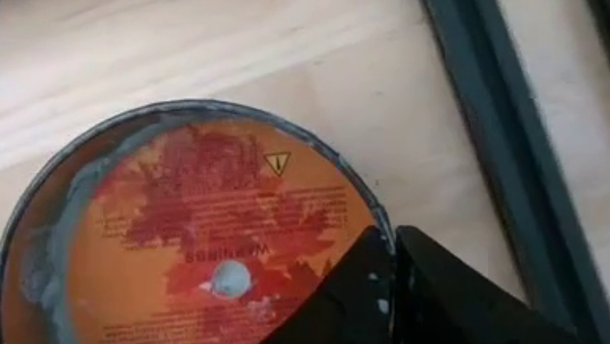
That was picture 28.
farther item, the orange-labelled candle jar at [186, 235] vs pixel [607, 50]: pixel [607, 50]
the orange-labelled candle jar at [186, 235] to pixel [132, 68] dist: 11 centimeters
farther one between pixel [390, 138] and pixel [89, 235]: pixel [390, 138]
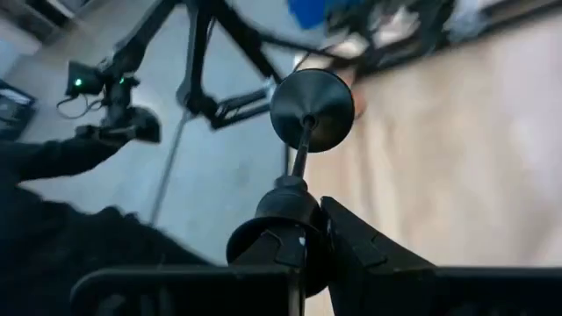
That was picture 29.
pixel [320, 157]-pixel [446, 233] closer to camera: pixel [446, 233]
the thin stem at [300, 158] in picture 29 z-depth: 13 centimeters
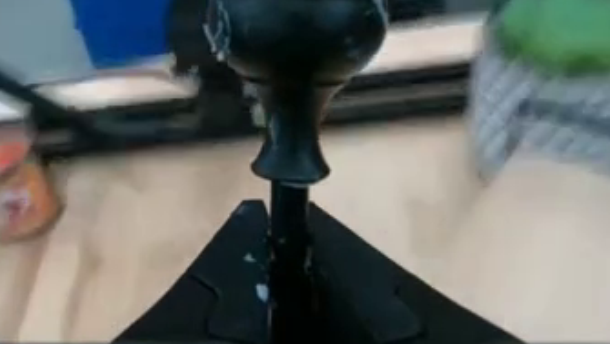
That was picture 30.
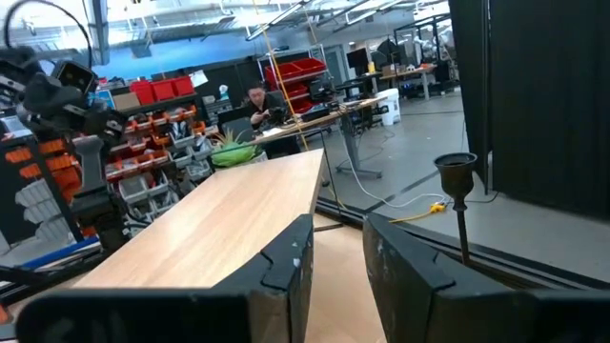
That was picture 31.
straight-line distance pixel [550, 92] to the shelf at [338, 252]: 191 centimeters
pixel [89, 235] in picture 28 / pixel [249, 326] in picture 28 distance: 4 centimeters
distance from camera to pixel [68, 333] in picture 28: 11 centimeters
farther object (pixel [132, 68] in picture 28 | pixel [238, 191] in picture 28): pixel [132, 68] in picture 28
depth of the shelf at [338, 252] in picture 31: 47 centimeters
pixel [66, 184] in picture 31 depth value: 241 centimeters
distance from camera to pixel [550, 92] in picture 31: 172 centimeters
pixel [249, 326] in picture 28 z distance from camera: 11 centimeters
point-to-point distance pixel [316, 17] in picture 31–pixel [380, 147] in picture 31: 239 centimeters
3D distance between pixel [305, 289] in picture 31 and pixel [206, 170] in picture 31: 249 centimeters
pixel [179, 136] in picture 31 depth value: 229 centimeters
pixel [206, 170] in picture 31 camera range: 244 centimeters
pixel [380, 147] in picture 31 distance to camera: 431 centimeters
